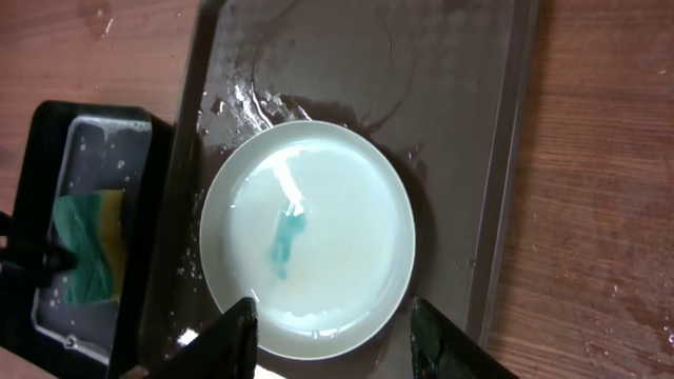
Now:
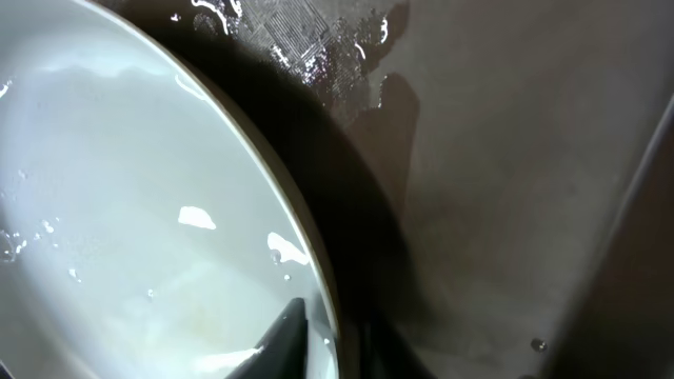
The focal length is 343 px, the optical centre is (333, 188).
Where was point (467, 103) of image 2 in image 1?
[443, 168]
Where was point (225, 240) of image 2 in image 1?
[358, 217]
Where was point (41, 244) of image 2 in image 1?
[250, 235]
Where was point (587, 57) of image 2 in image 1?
[472, 156]
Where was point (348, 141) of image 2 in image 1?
[407, 181]
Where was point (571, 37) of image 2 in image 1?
[468, 152]
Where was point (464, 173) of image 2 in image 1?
[444, 188]
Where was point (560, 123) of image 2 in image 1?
[469, 173]
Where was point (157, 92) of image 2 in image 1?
[340, 164]
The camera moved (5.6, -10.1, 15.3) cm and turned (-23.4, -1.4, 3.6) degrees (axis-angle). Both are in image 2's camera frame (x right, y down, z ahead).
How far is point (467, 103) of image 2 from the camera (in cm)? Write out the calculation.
Same point in image 1: (443, 168)
Lens distortion: small
Corrected for the turn = (443, 168) rotated by (23.4, 1.4, -3.6) degrees = (460, 6)
Disparity in y = 6 − 103 = -97 px
Pixels from centre = 6 − 188 = -182 px
Depth = (focal length × move down − pixels from centre × move ahead) ÷ disparity = (343 × (-10.1) − (-182) × 15.3) ÷ (-97) = (-3464.3 − (-2784.6)) ÷ (-97) = -679.7 ÷ (-97) = 7.0 cm
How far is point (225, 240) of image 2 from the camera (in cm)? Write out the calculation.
Same point in image 1: (358, 217)
Lens distortion: small
Corrected for the turn = (358, 217) rotated by (23.4, 1.4, -3.6) degrees = (365, 71)
Disparity in y = 71 − 240 = -169 px
Pixels from centre = 71 − 188 = -117 px
Depth = (focal length × move down − pixels from centre × move ahead) ÷ disparity = (343 × (-10.1) − (-117) × 15.3) ÷ (-169) = (-3464.3 − (-1790.1)) ÷ (-169) = -1674.2 ÷ (-169) = 9.9 cm
